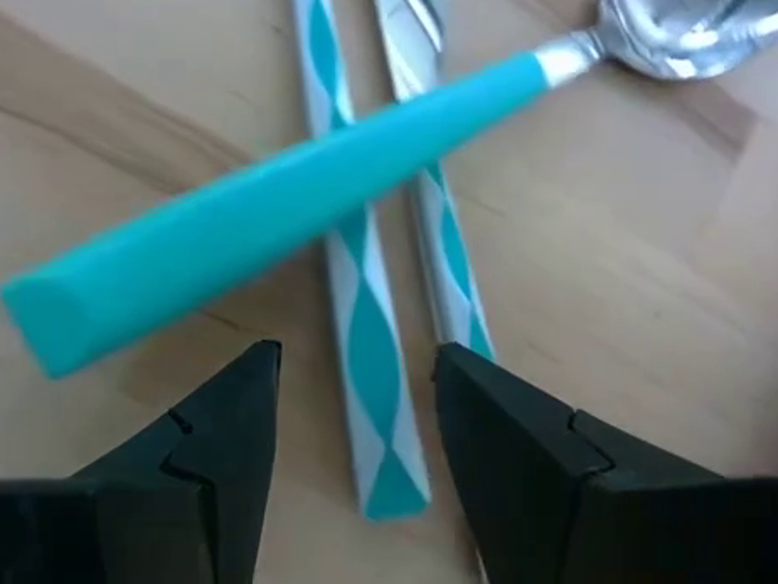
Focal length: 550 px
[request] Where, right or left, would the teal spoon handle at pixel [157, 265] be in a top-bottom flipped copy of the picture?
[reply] left
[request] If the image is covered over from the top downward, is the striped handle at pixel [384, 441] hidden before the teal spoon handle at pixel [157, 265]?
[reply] no
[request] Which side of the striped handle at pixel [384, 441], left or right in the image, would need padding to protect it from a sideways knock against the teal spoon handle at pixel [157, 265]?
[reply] left
